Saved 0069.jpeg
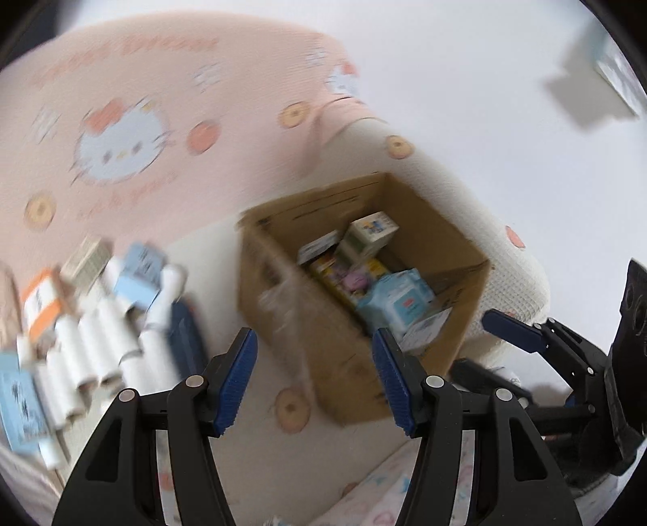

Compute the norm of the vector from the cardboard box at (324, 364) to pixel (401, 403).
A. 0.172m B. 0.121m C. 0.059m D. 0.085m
A.

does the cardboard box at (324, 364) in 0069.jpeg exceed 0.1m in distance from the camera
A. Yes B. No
A.

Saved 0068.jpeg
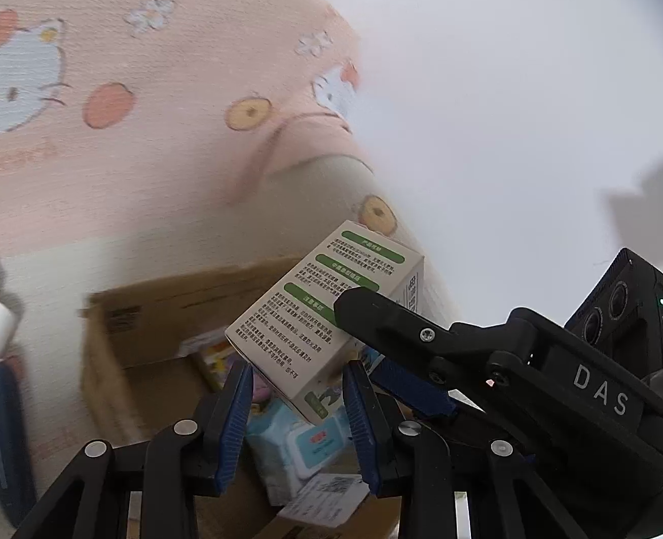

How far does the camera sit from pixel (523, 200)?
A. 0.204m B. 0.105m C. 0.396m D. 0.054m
C.

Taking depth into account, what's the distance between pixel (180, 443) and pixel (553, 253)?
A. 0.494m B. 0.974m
A.

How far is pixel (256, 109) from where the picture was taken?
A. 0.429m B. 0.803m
A.

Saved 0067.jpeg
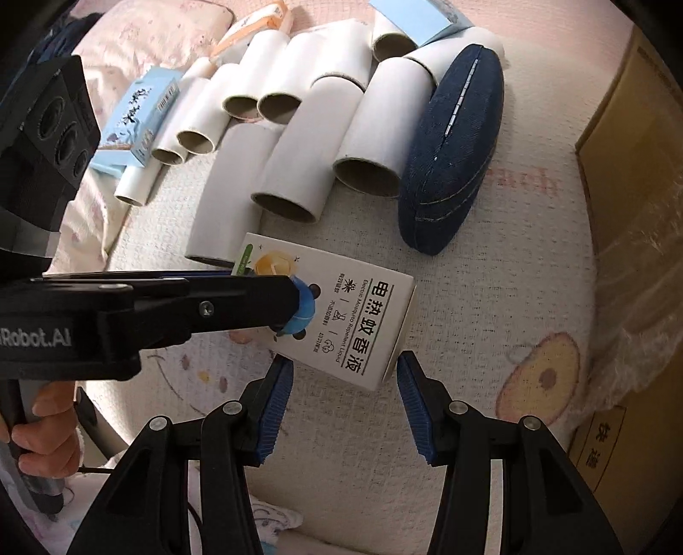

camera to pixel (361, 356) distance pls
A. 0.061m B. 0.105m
B.

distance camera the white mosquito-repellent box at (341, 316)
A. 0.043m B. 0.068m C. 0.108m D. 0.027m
C.

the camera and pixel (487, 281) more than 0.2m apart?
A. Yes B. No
B.

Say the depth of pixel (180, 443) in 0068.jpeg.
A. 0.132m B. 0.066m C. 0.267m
B.

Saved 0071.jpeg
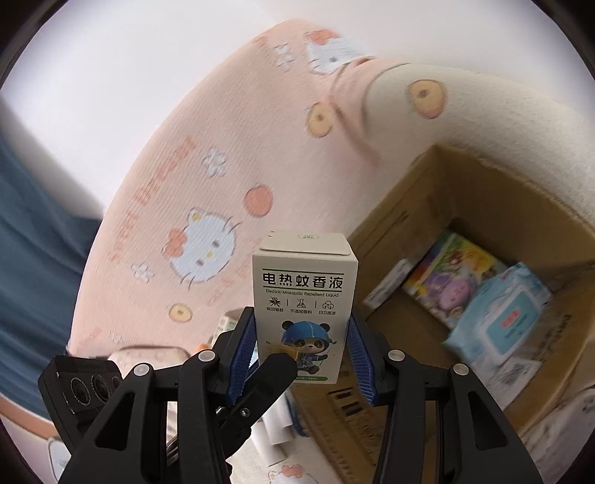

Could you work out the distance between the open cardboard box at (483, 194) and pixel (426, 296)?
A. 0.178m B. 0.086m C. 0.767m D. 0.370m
A.

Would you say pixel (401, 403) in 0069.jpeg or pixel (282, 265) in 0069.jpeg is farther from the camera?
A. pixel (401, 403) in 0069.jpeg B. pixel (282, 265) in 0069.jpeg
B.

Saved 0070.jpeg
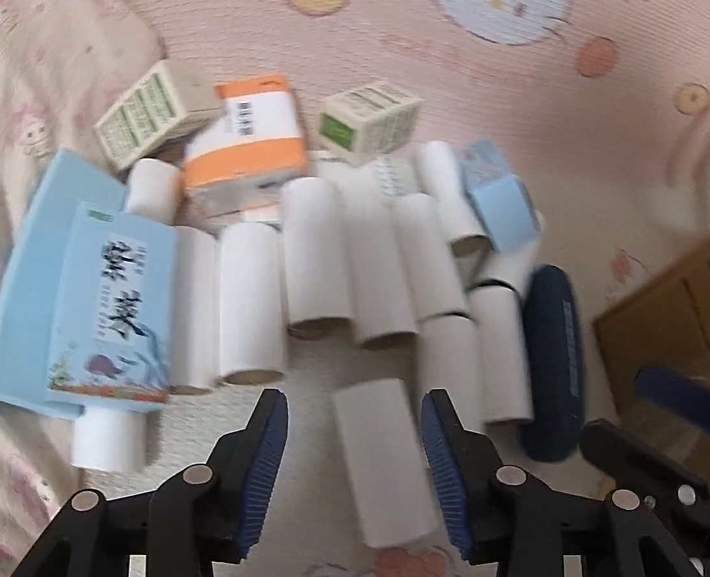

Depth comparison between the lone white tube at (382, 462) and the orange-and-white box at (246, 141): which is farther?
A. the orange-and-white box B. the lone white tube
A.

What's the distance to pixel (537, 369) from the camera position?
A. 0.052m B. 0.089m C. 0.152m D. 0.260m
D.

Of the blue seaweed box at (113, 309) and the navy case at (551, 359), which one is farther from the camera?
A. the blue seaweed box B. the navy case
B.

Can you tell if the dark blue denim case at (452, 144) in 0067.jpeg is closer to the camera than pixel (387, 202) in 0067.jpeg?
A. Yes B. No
A.

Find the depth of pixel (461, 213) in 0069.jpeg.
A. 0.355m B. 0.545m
A.

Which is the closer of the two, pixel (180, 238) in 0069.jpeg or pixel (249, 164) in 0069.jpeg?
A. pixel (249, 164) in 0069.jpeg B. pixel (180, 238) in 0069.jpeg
B.

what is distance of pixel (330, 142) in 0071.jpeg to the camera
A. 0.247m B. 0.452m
B.

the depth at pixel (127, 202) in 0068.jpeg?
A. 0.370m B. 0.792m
A.

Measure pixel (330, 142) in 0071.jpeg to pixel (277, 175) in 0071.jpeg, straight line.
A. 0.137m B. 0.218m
A.

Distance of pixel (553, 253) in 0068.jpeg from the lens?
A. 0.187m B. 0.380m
B.

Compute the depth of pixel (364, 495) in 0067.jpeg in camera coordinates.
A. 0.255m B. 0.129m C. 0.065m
B.

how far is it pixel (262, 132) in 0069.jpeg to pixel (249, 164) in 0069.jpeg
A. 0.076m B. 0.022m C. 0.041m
A.

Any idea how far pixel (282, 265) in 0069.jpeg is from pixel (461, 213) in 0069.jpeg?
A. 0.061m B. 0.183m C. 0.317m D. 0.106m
C.

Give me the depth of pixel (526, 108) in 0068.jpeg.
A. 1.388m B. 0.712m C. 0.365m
C.

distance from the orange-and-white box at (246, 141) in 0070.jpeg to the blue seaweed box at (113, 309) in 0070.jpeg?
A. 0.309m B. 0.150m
B.

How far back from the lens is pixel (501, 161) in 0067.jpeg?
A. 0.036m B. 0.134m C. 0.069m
B.

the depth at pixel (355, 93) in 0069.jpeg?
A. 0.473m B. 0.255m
A.

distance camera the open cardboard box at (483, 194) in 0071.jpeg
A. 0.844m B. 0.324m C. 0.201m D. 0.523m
C.

